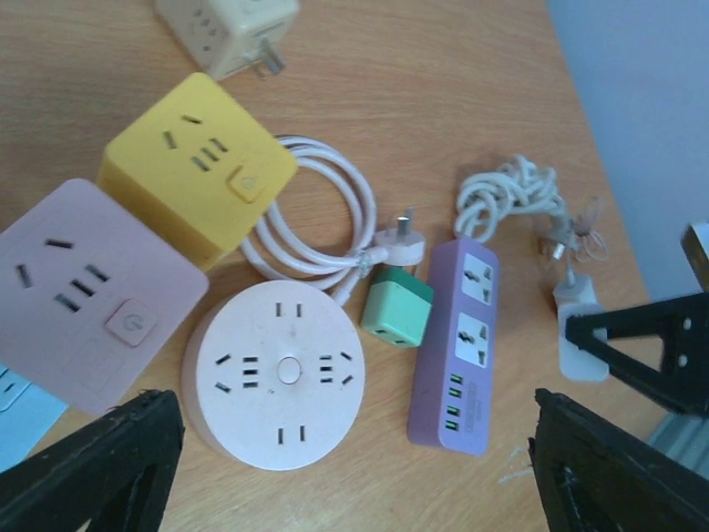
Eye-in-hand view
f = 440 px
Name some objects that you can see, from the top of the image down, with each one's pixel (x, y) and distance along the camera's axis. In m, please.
1. white plastic plug: [225, 38]; 0.244 m
2. yellow cube power socket: [196, 167]; 0.170 m
3. white power cable: [517, 186]; 0.390 m
4. white plastic plug: [561, 235]; 0.443 m
5. white plastic plug: [403, 246]; 0.300 m
6. white power cable: [368, 248]; 0.301 m
7. white cube plug adapter: [577, 288]; 0.423 m
8. white cube plug adapter: [91, 295]; 0.139 m
9. green cube plug adapter: [398, 306]; 0.292 m
10. white round power strip: [273, 377]; 0.228 m
11. purple power strip: [450, 409]; 0.296 m

